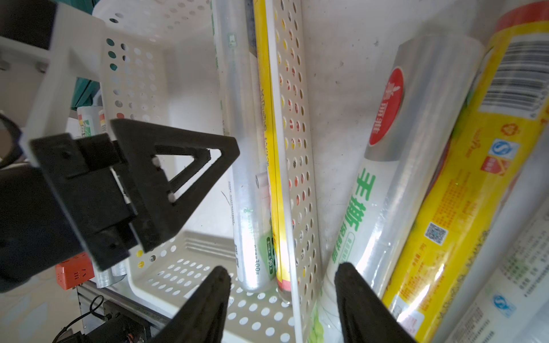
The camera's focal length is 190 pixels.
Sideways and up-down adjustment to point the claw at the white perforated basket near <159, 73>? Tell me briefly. The offset is 17.7 centimeters left and 7.9 centimeters up.
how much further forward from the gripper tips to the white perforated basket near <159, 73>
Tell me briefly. Looks like 25.0 centimeters.
